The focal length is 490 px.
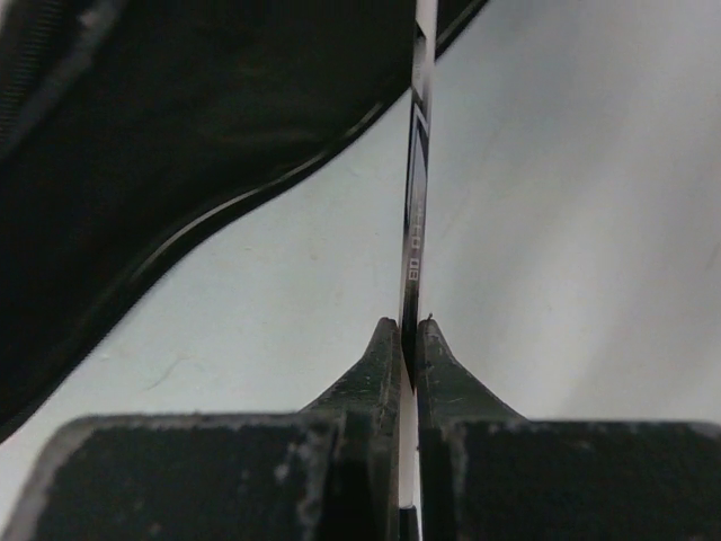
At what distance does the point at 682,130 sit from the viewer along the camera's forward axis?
33.7 centimetres

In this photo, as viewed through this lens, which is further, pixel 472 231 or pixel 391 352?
pixel 472 231

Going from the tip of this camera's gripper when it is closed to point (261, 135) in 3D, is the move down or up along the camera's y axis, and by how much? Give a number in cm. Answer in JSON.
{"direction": "up", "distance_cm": 8.7}

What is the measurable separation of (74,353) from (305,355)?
105mm

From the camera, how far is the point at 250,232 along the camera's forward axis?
25.5 cm

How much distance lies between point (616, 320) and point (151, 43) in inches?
12.65

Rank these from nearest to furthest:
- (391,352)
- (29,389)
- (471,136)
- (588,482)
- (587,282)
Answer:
(588,482), (391,352), (29,389), (471,136), (587,282)

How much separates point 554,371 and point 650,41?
0.247m

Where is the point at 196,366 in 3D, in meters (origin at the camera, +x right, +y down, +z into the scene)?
(-0.080, 0.048, 0.249)

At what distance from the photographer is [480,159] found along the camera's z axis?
0.290 meters

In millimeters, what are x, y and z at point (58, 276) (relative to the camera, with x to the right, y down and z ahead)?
(-135, 3, 232)

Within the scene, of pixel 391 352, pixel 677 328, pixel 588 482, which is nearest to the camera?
pixel 588 482

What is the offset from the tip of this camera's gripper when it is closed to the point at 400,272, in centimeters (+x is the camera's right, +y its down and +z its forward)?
(0.8, -1.7, 12.8)

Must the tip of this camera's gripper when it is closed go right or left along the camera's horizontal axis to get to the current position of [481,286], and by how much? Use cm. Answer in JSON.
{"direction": "right", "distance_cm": 5.9}

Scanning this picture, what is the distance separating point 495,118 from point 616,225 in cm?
11.6

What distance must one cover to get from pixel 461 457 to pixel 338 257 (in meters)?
0.237

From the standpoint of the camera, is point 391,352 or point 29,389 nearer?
point 391,352

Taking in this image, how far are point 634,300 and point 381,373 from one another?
0.968 ft

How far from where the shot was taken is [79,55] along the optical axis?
0.765 feet

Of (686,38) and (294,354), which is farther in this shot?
(686,38)

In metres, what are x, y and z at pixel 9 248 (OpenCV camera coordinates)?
(-0.153, -0.010, 0.228)

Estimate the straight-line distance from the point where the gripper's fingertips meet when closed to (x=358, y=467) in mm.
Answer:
108

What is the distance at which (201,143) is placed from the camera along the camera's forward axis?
24.7 centimetres

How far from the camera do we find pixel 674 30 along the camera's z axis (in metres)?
0.334

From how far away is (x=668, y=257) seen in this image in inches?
13.12

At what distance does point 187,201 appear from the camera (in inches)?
9.69

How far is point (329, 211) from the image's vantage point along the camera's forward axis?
0.871 feet
